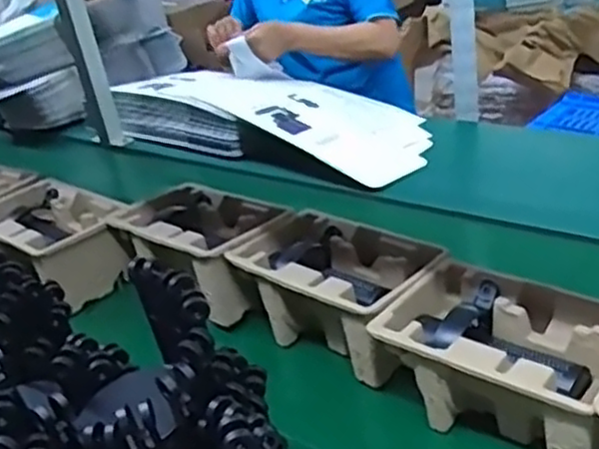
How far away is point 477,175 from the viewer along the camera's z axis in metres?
1.24

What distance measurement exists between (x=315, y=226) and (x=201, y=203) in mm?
197

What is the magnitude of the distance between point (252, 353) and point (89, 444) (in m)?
0.35

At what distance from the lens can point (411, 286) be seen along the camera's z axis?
74.2 cm

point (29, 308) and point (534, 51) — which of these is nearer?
point (29, 308)

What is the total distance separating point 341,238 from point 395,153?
1.505ft

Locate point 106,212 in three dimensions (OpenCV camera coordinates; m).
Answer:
(-0.265, -0.017, 1.030)

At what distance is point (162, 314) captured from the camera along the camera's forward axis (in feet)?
2.06

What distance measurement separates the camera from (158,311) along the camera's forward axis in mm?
630

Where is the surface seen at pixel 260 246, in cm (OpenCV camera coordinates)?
(-4.7, 2.7, 88.0)

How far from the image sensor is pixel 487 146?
1.36 m

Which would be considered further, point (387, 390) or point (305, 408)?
point (305, 408)

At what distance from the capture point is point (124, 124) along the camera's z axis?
5.292 feet

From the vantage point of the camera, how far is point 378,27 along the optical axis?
170.1cm

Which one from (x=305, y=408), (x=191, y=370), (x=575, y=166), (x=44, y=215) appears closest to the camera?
(x=191, y=370)

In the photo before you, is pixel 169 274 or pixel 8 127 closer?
pixel 169 274

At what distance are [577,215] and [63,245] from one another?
746 mm

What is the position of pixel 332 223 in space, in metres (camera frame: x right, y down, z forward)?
(0.041, -0.002, 0.892)

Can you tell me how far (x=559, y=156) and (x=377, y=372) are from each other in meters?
0.75

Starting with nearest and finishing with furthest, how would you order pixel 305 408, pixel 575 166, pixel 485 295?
pixel 485 295
pixel 305 408
pixel 575 166

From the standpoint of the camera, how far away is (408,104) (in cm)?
197.0

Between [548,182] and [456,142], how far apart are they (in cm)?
20.6

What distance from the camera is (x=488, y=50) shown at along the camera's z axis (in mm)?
1996
